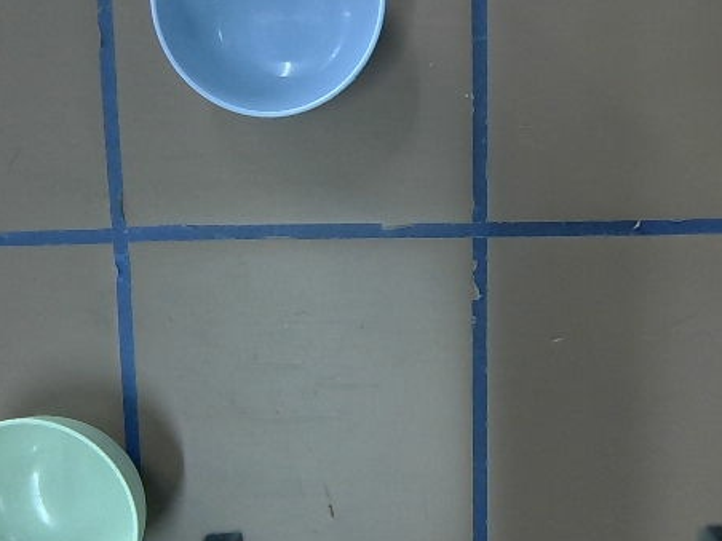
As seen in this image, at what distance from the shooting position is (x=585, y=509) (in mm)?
504

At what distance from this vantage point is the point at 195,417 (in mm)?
520

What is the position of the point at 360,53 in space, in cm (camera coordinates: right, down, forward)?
(0.0, -12.9, 44.2)

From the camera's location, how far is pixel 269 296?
0.507 metres

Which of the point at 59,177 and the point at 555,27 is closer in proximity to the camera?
the point at 555,27

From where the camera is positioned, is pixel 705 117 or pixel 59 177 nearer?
pixel 705 117

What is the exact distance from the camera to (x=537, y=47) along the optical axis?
1.567 ft

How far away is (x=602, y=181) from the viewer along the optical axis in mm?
482

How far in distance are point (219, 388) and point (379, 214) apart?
6.41 inches

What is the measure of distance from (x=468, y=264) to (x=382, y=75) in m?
0.137

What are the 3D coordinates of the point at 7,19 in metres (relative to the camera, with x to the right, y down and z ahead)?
(-0.231, -0.164, 0.503)

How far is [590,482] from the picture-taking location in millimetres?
502

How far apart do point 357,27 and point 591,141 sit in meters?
0.168

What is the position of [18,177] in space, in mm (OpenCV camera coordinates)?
(-229, -62, 513)

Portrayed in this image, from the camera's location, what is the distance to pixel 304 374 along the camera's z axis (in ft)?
1.674

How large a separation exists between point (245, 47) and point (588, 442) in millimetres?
349

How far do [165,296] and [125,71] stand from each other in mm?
151

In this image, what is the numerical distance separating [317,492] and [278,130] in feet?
0.820

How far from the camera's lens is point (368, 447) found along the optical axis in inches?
20.14

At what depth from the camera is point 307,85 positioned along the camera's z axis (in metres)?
0.472
